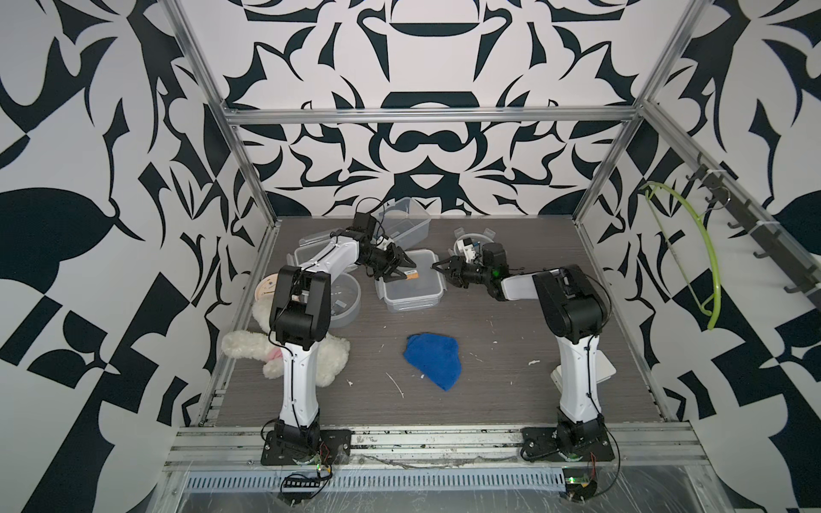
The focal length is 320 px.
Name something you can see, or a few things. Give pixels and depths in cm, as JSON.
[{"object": "green bow saw", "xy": [714, 316], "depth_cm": 67.7}]
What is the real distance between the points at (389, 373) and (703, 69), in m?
1.069
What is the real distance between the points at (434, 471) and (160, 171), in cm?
90.3
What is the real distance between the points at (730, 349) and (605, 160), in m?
0.637
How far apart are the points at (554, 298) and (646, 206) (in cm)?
52.4
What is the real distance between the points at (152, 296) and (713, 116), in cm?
128.9
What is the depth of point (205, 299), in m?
0.870
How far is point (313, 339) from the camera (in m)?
0.568
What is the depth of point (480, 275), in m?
0.921
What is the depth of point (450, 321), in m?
0.966
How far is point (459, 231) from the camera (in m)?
1.169
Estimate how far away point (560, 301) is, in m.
0.598
